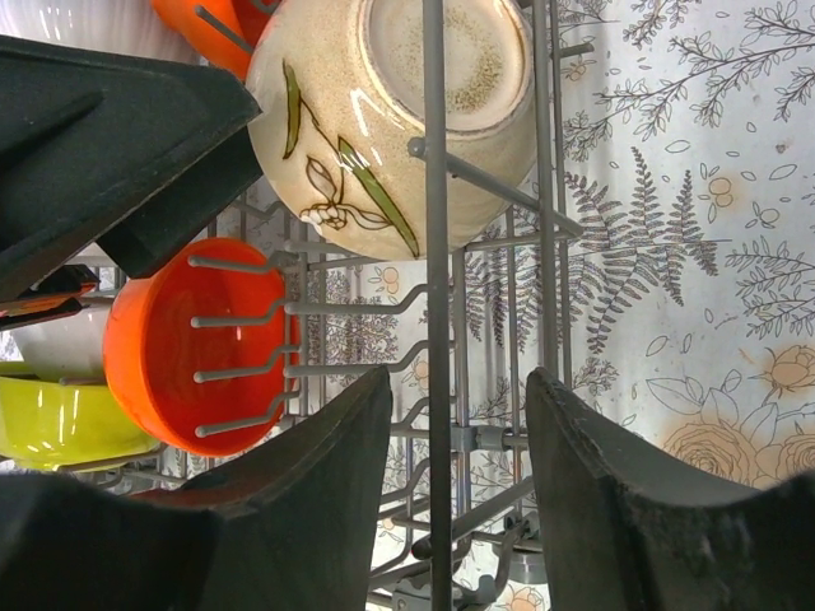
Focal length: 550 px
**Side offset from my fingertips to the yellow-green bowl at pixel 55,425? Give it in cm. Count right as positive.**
-21.1

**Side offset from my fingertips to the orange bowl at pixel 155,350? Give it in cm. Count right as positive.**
-13.4

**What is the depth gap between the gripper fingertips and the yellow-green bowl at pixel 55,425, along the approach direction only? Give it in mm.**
55

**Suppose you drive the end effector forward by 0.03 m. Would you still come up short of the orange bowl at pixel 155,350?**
yes

